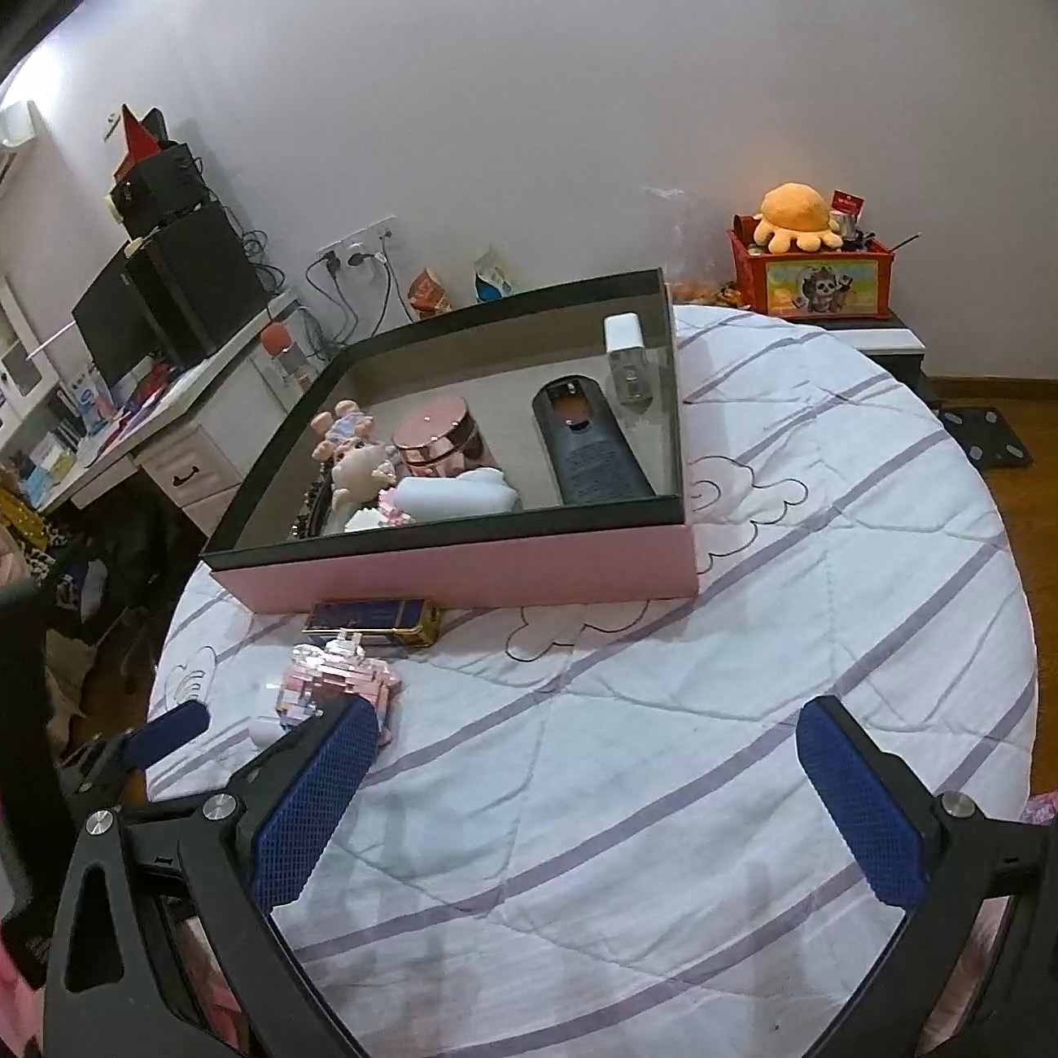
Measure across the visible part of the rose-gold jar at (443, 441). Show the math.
Actual size ≈ 4.3 cm
Edges: (404, 461), (477, 426)
Size in pixels = √((477 - 404)² + (461 - 426)²) = 81 px
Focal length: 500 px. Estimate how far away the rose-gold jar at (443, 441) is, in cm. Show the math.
Depth = focal length × actual size / size in pixels = 500 × 4.3 / 81 = 26.5 cm
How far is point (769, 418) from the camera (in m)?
0.267
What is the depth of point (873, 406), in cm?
25.3
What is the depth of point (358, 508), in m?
0.311
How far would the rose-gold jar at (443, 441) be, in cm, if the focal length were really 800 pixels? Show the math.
Depth = focal length × actual size / size in pixels = 800 × 4.3 / 81 = 42.5 cm
